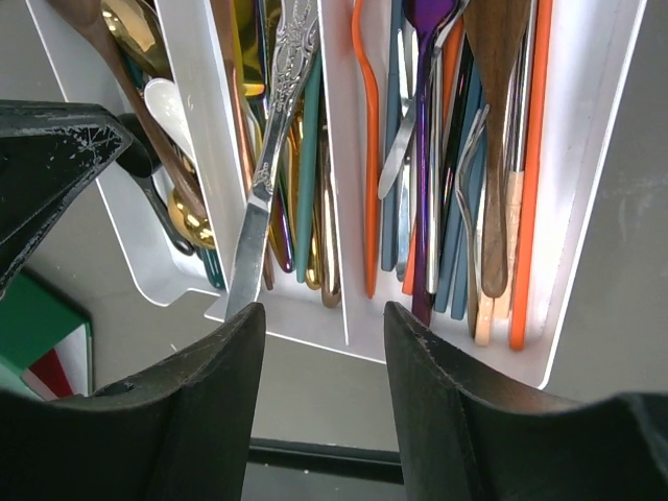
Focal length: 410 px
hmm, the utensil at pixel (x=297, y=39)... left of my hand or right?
left
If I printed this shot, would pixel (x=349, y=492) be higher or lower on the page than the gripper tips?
In the shot, pixel (x=349, y=492) appears lower than the gripper tips.
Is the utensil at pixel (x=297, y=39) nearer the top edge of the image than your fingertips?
Yes.
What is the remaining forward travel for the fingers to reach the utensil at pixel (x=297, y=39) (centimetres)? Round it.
Estimated 11 cm.
